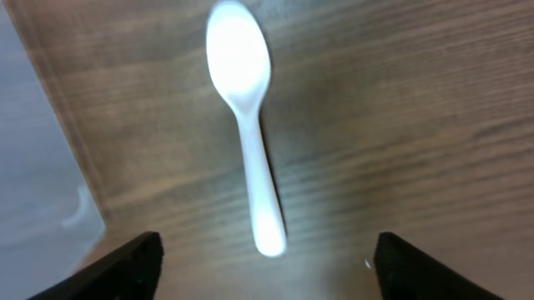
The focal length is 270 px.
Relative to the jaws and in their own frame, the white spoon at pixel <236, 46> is 0.015 m left, 0.061 m up and 0.079 m forward.
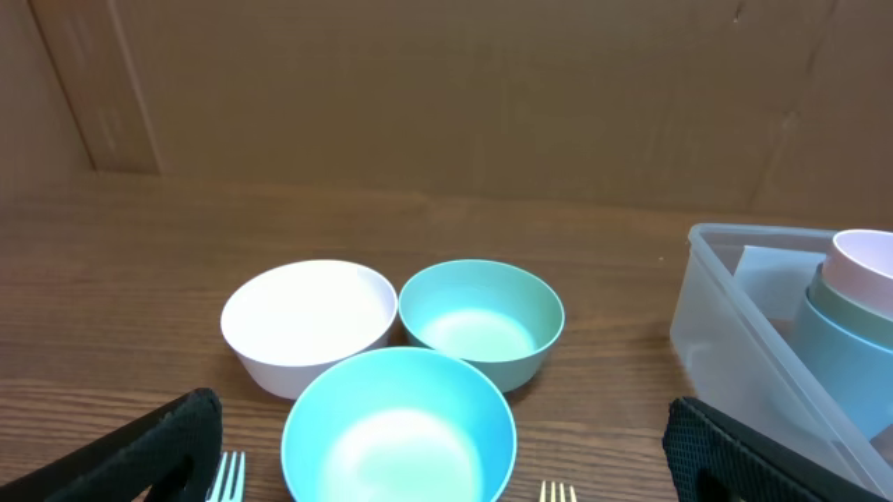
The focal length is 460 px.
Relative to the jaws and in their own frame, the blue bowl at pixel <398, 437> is 0.030 m left, 0.151 m down and 0.128 m forward.
